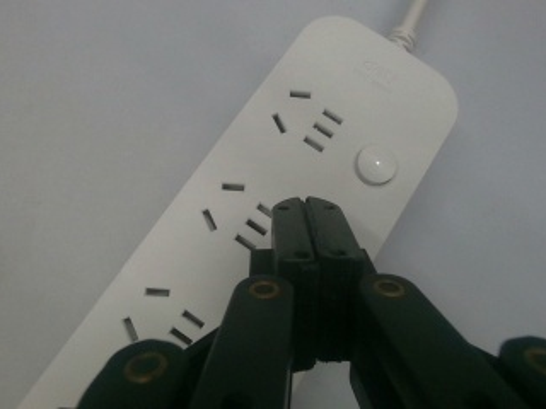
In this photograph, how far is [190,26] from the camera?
0.561 feet

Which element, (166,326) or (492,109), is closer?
(166,326)

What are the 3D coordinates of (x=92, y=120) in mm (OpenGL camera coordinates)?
(-78, 37, -158)

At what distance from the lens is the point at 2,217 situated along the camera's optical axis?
147mm

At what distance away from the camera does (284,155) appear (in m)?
0.130

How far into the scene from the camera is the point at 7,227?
0.479 feet

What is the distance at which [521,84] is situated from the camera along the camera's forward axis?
0.180 metres

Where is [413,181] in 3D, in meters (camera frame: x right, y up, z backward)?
(0.049, 0.008, -0.132)

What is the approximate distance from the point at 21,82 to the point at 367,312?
173 millimetres

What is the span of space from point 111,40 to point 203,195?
97 millimetres

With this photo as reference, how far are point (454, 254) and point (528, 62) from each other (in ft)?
0.342

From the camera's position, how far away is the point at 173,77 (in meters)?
0.165

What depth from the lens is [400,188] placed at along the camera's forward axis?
131 mm

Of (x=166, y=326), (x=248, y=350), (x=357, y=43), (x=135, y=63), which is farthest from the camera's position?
(x=135, y=63)

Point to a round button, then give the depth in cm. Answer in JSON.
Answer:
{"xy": [376, 164], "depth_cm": 13.0}

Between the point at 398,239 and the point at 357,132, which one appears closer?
the point at 357,132

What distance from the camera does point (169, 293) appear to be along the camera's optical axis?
118 millimetres

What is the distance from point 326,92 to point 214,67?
0.061 meters
